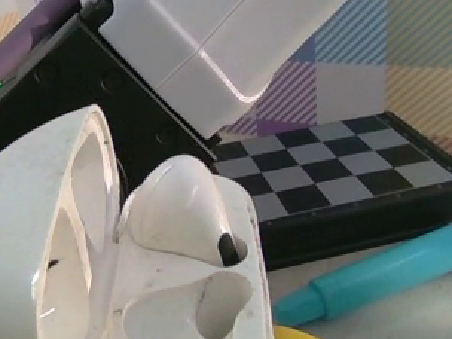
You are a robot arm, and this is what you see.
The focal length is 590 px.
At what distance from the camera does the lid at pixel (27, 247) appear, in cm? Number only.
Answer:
6.1
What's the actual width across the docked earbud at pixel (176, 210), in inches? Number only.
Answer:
0.5
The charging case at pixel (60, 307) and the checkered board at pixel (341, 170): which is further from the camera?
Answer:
checkered board
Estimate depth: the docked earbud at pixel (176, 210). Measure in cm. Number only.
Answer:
8.0
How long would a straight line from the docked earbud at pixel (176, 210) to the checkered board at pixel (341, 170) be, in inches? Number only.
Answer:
20.0
